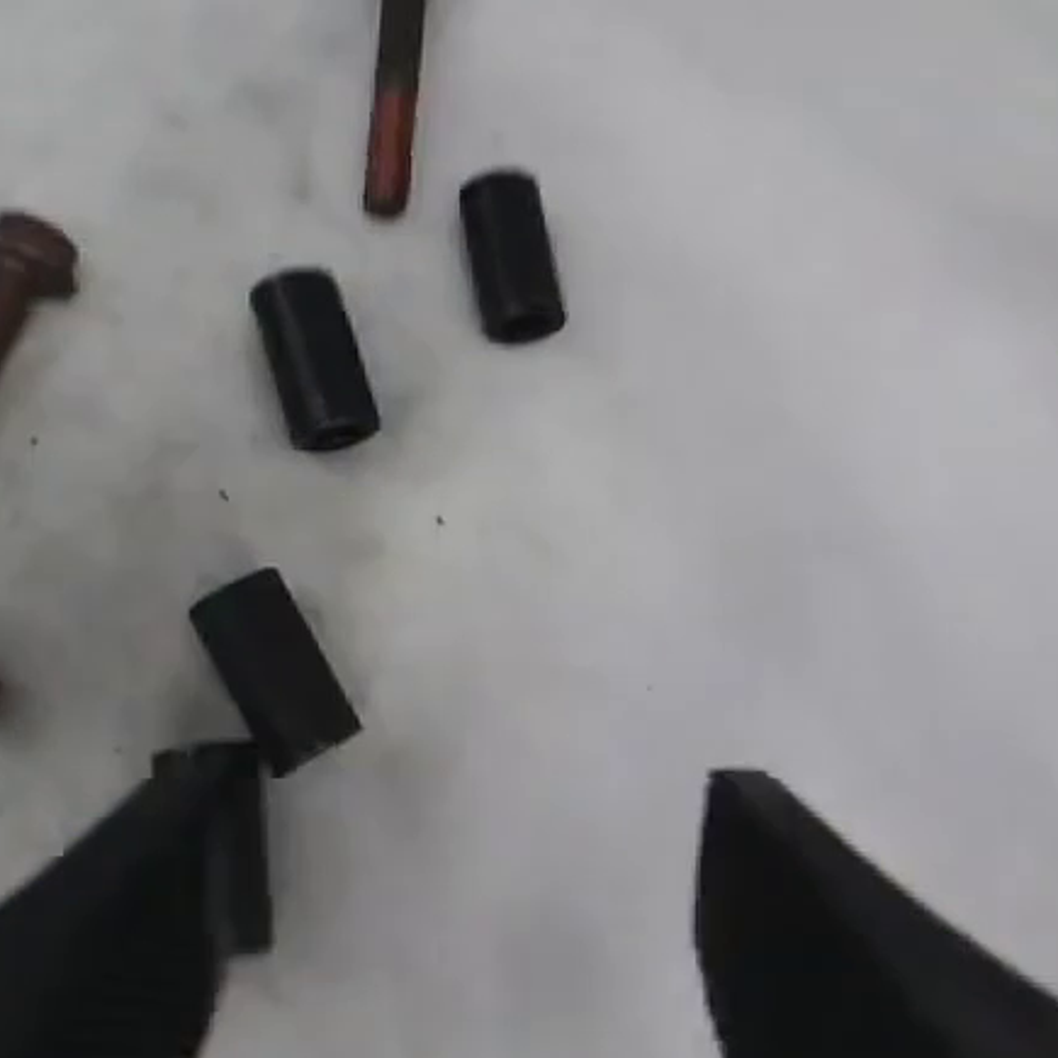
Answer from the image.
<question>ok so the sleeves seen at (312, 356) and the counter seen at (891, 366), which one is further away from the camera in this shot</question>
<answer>The counter, it's more distant.</answer>
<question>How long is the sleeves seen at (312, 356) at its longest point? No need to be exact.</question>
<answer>Approximately 4cm.</answer>
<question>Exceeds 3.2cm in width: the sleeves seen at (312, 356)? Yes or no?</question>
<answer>no</answer>
